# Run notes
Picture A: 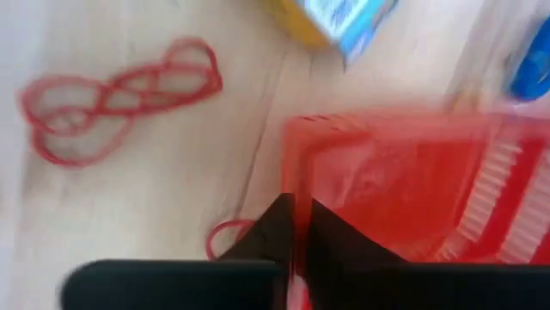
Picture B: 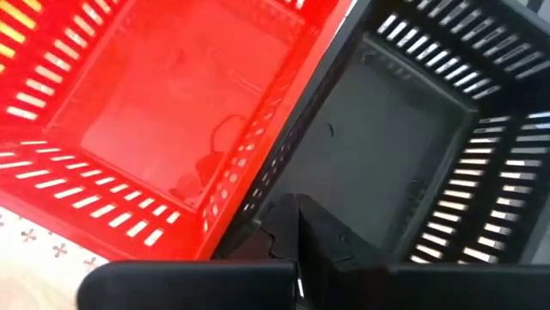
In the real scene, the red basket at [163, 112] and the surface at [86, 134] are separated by 3.8 centimeters, point to point.
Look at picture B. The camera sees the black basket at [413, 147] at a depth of 16.9 centimeters.
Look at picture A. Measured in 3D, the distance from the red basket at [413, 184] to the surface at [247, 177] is 9.9 centimeters.
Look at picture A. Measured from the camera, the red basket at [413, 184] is 16.5 centimeters away.
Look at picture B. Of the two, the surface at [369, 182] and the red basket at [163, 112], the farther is the surface at [369, 182].
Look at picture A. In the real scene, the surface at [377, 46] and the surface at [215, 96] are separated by 9.0 centimeters, point to point.
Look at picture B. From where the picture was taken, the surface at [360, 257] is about 6.0 centimeters away.
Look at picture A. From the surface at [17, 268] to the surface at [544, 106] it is 33.9 centimeters.
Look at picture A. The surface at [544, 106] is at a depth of 21.0 centimeters.
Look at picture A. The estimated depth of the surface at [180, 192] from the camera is 13.2 centimeters.
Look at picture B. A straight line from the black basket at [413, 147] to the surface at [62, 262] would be 19.9 centimeters long.
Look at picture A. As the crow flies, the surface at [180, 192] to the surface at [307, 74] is 8.4 centimeters.
